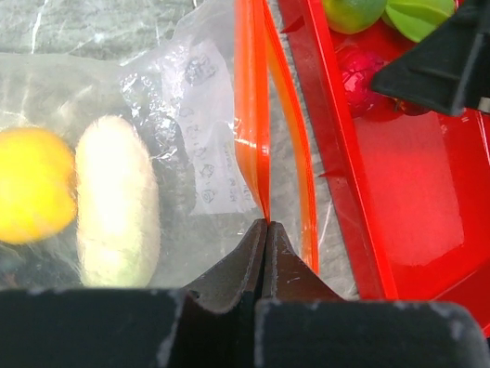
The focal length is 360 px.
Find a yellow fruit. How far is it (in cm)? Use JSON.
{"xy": [31, 160], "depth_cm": 22.3}
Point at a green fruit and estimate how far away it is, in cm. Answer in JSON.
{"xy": [419, 6], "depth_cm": 36.6}
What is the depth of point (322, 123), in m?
0.35
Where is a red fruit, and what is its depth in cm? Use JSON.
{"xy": [358, 63], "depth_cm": 33.7}
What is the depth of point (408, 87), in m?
0.27
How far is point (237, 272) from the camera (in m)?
0.09
